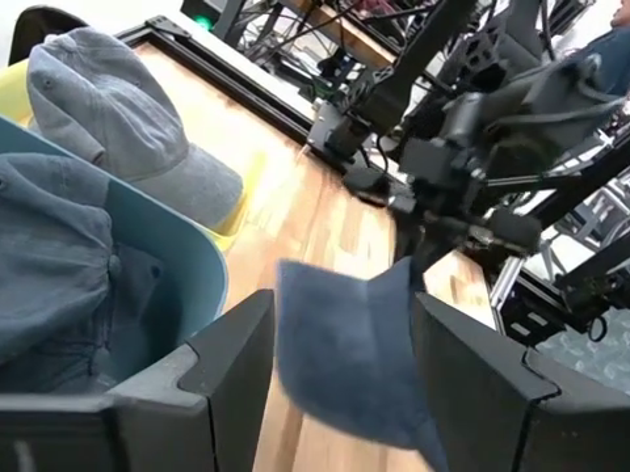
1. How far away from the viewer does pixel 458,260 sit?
0.815 m.
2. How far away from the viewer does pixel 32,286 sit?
0.210 m.
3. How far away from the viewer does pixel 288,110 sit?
0.789 m.
